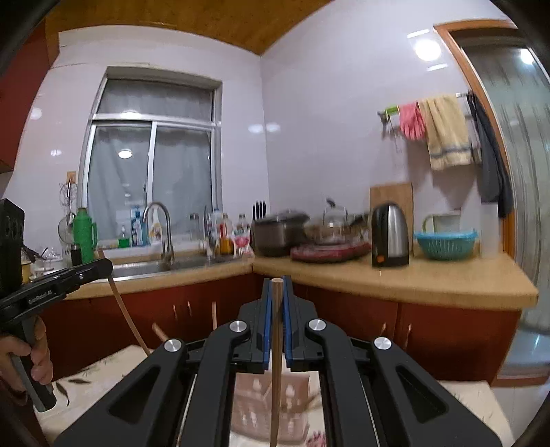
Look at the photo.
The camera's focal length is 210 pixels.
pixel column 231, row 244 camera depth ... 134.6cm.
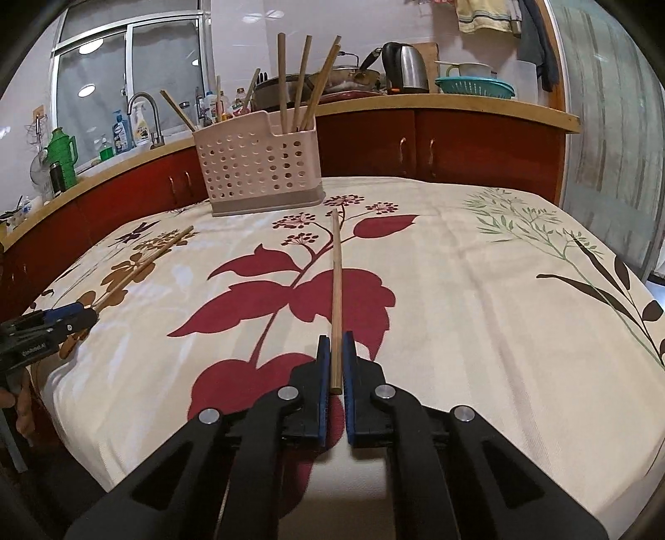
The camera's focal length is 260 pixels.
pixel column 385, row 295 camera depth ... 16.8cm.
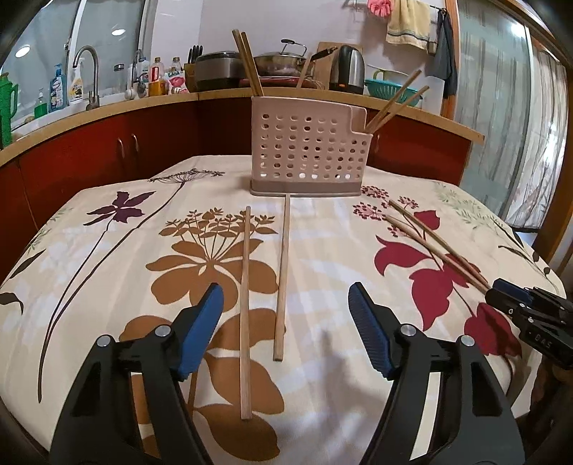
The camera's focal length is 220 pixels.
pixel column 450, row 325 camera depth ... 14.7cm.
